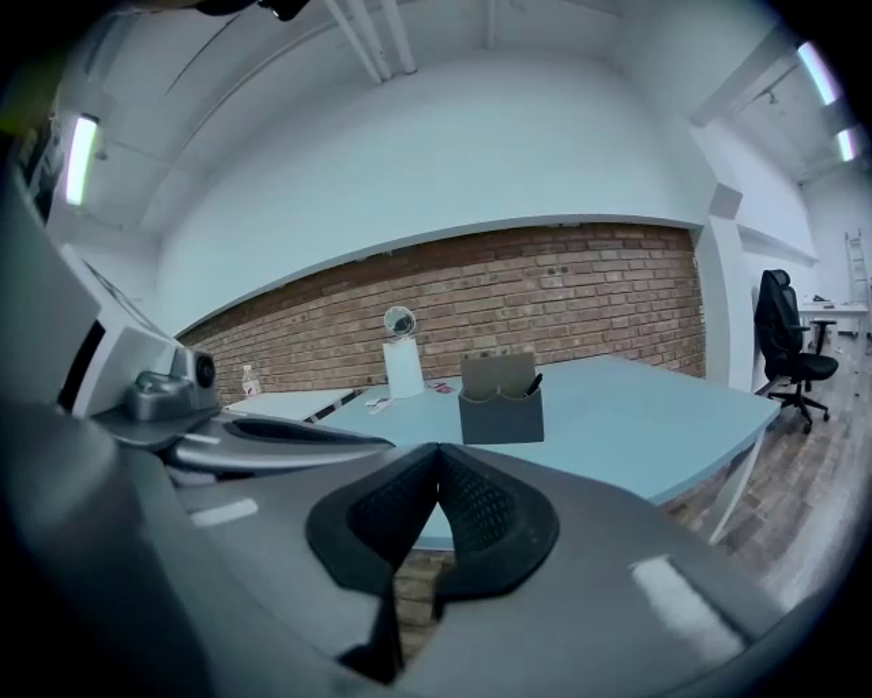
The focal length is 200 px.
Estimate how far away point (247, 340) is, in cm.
115.0
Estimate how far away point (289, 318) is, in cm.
106.9
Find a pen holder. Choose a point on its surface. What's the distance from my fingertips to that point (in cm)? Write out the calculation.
Where the fingertips would meet: at (424, 442), depth ≈ 10.7 cm
Pen holder: at (500, 417), depth ≈ 36.2 cm
Ahead = object depth - fingertip depth = 36.2 - 10.7 = 25.5 cm
Right of the fingertips ≈ 12.4 cm
Down from the fingertips ≈ 8.1 cm
Straight-line distance = √(ahead² + right² + down²) = √(25.5² + 12.4² + 8.1²) = 29.5 cm
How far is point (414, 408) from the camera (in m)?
0.624
